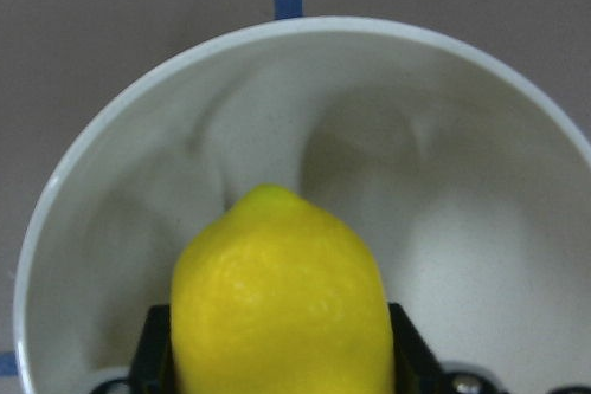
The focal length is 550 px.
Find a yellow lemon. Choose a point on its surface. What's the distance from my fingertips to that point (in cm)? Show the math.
Where the fingertips would meet: at (273, 333), depth ~ 16.0 cm
Yellow lemon: at (282, 327), depth ~ 12.5 cm
Forward = object depth - fingertip depth = 12.5 - 16.0 = -3.5 cm
Right of the fingertips ~ -0.1 cm
Down from the fingertips ~ -1.4 cm
Straight-line distance = sqrt(forward**2 + right**2 + down**2) = sqrt((-3.5)**2 + (-0.1)**2 + (-1.4)**2) = 3.8 cm
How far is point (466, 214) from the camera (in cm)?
20.2
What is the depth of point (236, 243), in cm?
13.6
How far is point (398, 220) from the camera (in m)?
0.20
